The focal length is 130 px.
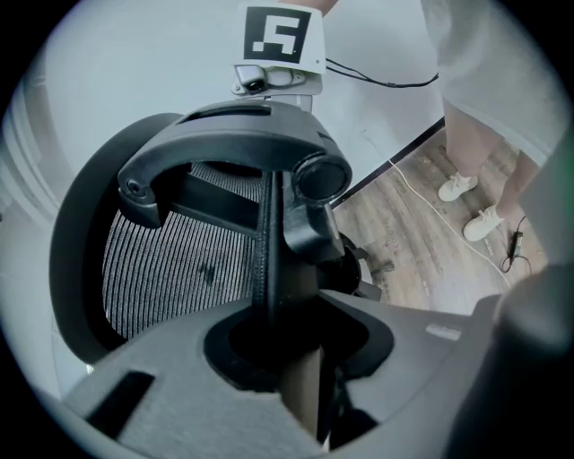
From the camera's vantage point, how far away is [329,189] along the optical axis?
0.07 m

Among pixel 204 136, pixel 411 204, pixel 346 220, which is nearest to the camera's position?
pixel 204 136

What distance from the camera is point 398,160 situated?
82.6 centimetres

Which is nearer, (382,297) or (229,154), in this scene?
(229,154)

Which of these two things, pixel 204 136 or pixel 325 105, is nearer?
pixel 204 136

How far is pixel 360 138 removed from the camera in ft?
2.40

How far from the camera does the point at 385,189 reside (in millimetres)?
932

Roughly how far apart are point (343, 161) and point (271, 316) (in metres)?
0.09

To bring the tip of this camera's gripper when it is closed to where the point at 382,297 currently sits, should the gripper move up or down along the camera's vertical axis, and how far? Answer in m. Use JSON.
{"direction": "down", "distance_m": 0.434}

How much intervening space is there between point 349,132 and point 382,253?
86.7cm

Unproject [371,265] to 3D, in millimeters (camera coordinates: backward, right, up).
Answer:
(-926, 637, -284)

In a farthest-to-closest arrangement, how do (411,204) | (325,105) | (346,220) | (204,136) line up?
(346,220), (411,204), (325,105), (204,136)

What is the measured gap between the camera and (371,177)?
1015mm

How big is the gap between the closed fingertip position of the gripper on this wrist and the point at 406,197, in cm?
110.5

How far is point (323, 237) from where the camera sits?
0.07m

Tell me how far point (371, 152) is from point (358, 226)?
60.2cm

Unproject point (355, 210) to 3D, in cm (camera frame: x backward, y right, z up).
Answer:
(-115.4, 60.9, 17.1)

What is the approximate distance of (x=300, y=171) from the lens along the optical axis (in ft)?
0.20

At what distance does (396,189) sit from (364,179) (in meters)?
0.29

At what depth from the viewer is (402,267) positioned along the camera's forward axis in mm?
730

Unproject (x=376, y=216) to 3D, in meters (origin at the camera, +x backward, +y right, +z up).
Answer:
(-0.972, 0.700, 0.100)

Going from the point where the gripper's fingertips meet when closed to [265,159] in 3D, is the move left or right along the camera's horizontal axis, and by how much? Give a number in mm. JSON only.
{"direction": "left", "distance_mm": 18}

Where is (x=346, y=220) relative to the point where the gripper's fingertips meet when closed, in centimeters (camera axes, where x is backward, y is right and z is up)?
(-111.3, 54.1, 12.9)

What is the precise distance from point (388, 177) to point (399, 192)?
165 mm

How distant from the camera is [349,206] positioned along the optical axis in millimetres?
1225

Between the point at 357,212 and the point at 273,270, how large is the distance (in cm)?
124.5

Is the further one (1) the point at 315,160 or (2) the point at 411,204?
(2) the point at 411,204
